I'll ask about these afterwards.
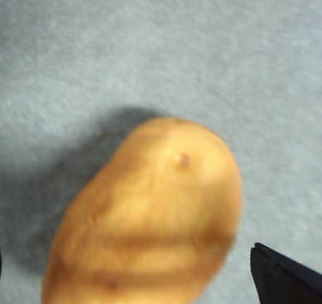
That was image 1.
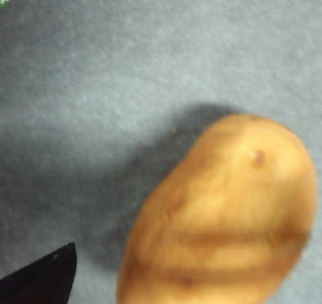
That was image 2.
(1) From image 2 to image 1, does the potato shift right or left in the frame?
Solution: Left.
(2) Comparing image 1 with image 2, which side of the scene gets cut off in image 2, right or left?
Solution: Right.
